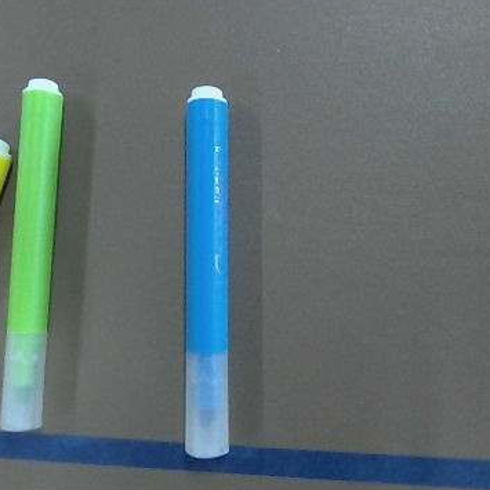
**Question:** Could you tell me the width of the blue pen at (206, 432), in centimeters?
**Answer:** 1.5

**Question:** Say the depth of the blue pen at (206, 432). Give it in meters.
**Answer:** 0.224

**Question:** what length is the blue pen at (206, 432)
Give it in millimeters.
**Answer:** 134

